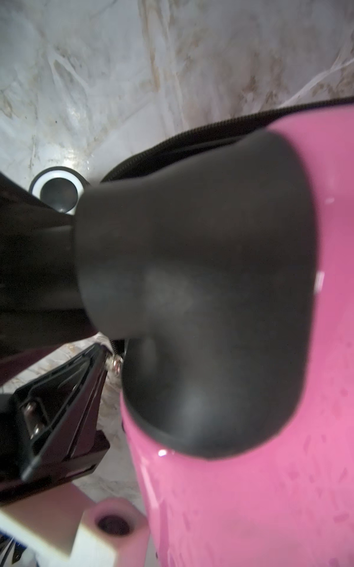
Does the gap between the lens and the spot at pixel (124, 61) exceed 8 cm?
Yes.
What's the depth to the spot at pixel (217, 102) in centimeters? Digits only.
19.4
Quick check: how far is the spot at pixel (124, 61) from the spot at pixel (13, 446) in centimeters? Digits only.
33.2
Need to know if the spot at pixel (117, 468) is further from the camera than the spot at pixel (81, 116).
Yes.
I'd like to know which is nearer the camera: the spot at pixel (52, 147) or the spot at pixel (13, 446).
spot at pixel (13, 446)
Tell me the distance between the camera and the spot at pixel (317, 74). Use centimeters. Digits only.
18.6
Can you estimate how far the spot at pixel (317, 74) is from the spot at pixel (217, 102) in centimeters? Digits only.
8.9
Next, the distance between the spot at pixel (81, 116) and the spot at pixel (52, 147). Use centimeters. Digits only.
4.3
